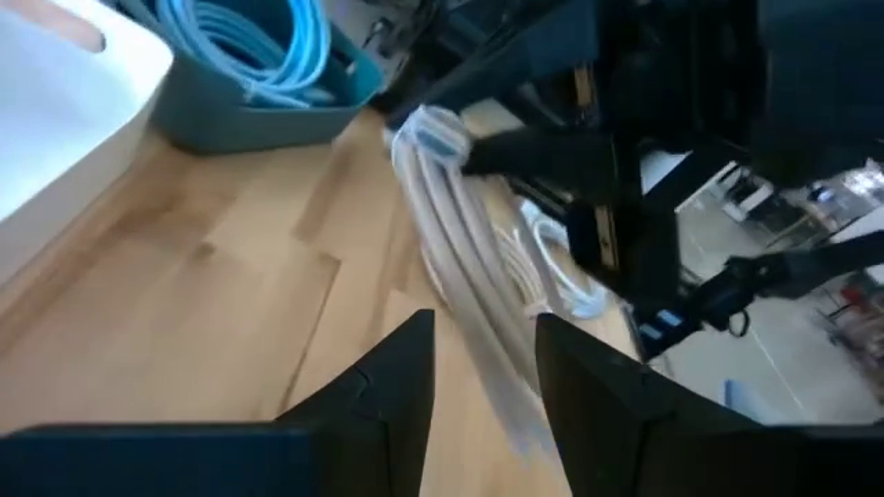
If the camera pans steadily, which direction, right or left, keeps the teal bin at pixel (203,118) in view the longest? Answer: Left.
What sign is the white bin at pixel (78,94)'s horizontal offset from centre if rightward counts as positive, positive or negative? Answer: Negative.
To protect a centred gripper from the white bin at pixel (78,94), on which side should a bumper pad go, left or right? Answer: Left.
